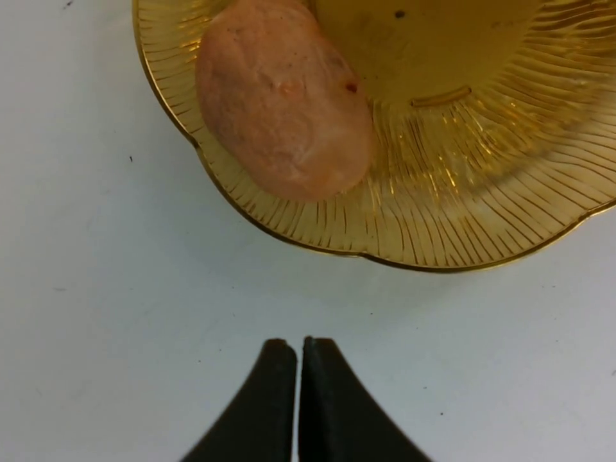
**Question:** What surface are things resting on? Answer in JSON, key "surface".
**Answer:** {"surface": "white, scuffed flat surface"}

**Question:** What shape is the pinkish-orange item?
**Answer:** It is a lumpy, rounded oval.

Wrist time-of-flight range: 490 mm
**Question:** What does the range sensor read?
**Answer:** The wrist time-of-flight sensor reads 490 mm.

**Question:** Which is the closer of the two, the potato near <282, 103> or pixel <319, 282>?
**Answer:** the potato near <282, 103>

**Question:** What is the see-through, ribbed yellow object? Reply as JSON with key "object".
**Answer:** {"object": "glass dish"}

